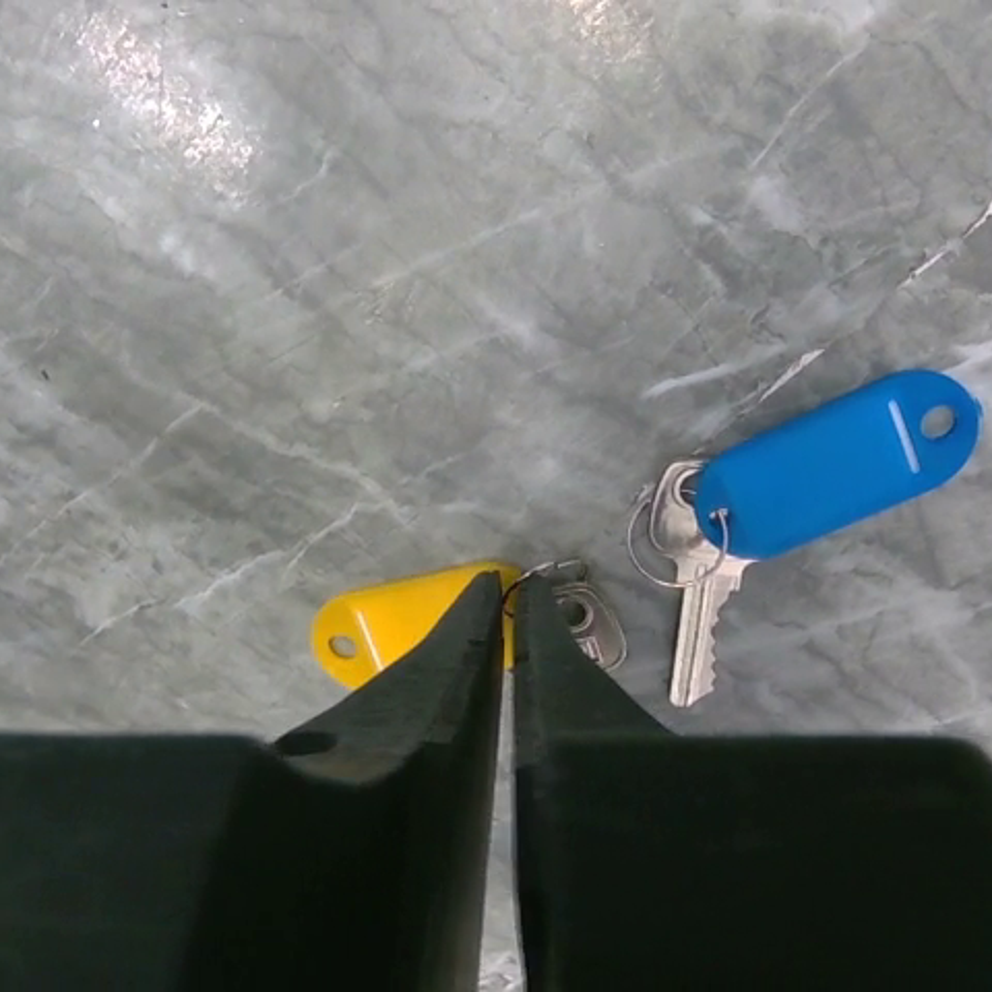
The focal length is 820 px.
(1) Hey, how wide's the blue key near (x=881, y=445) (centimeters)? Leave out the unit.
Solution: 2.1
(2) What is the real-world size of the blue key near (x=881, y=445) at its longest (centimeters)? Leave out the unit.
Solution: 5.0
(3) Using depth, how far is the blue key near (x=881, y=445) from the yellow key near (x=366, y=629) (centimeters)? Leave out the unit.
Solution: 9.9
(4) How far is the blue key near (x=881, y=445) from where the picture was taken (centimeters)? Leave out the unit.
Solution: 13.5
